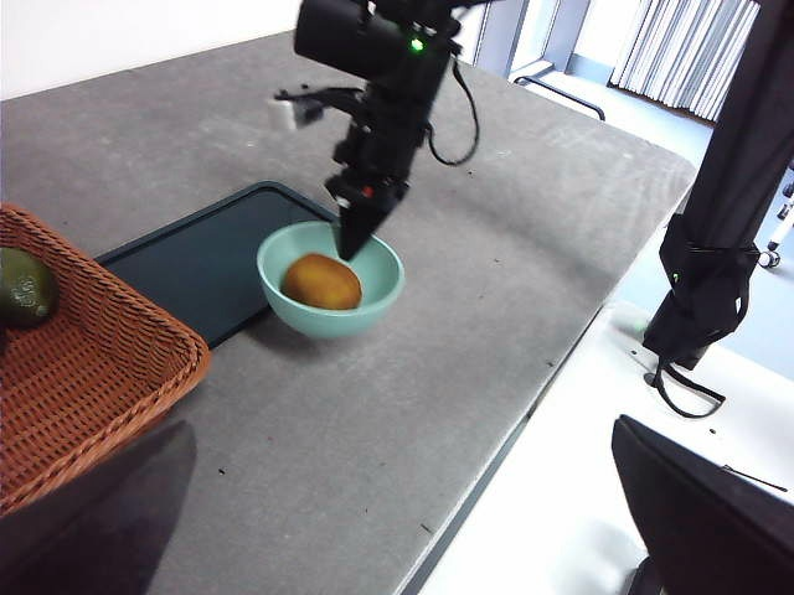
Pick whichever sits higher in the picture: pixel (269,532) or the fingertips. the fingertips
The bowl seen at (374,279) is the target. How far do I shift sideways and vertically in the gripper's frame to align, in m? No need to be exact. 0.03 to the left / 0.10 down
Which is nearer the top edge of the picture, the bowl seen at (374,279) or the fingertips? the bowl seen at (374,279)
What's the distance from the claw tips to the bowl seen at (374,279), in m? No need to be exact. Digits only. 0.43
